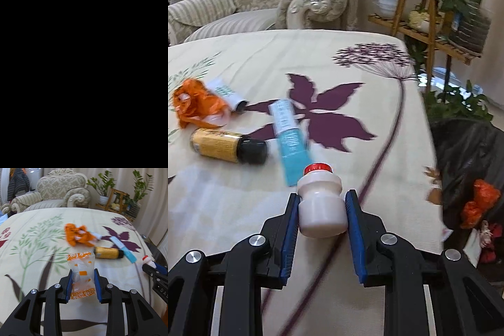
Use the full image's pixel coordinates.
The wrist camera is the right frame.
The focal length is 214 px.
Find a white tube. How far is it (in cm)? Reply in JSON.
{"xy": [226, 94], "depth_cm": 21.5}
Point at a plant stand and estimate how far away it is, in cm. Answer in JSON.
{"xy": [430, 10], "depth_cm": 63.7}
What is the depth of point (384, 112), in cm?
19.6
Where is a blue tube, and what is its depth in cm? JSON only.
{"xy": [290, 139], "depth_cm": 17.1}
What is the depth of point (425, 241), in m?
0.115
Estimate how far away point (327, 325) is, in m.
0.086
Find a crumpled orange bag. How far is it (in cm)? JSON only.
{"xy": [197, 104], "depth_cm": 18.5}
